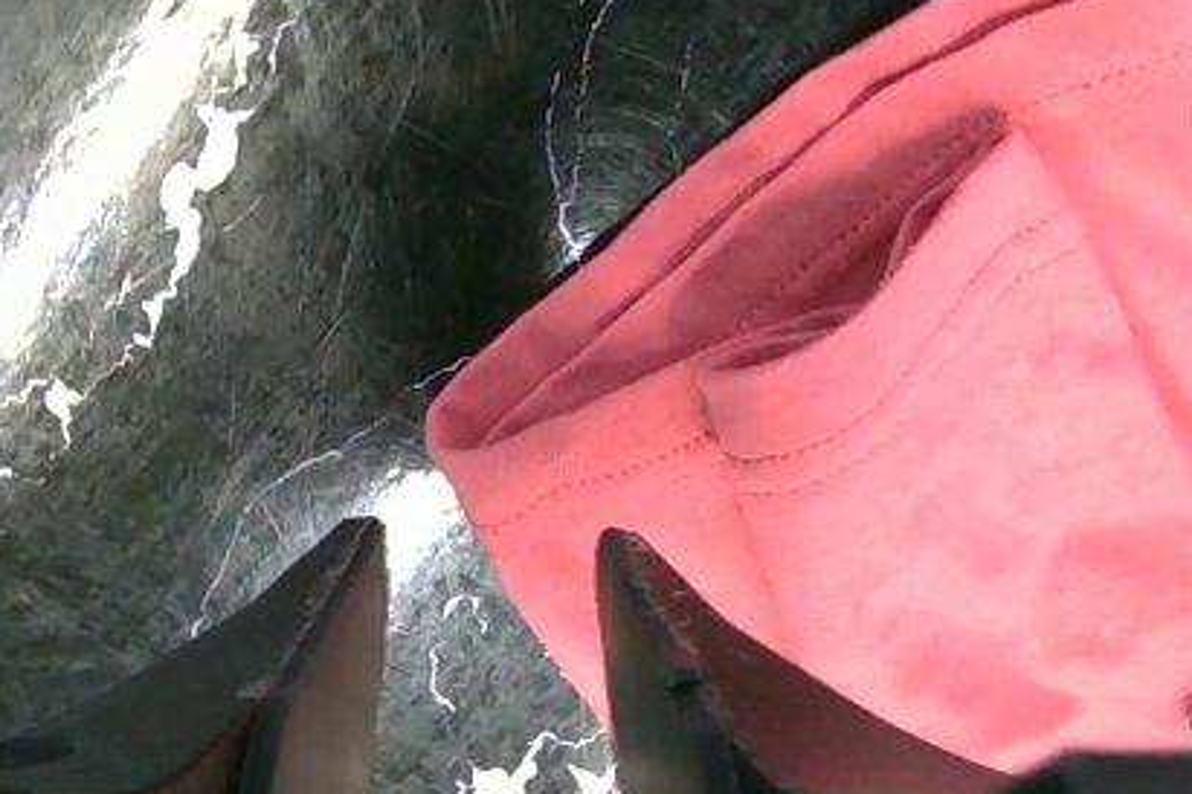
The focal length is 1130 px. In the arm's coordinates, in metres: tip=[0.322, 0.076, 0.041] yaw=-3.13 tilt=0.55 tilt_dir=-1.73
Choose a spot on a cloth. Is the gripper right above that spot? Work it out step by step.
Cloth: pixel (1007, 375)
Where the gripper would land: (480, 504)
Gap right in the image ≈ 0.078 m
Gap up in the image ≈ 0.020 m
Image right, in the arm's axes = (cos(yaw), sin(yaw)) = (cos(-3.13), sin(-3.13)) = (-1.000, -0.012)
Image up, in the arm's axes = (-sin(yaw), cos(yaw)) = (0.012, -1.000)
Move = gap right * image right + gap up * image up = 0.078 * (-1.000, -0.012) + 0.020 * (0.012, -1.000) = (-0.078, -0.021) m
New position = tip + move = (0.322, 0.076) + (-0.078, -0.021) = (0.244, 0.055) m
Distance to move = sqrt((-0.078)^2 + (-0.021)^2) = 0.081 m
Lined up (within 0.02 m)? 0.081 >= 0.02, so no
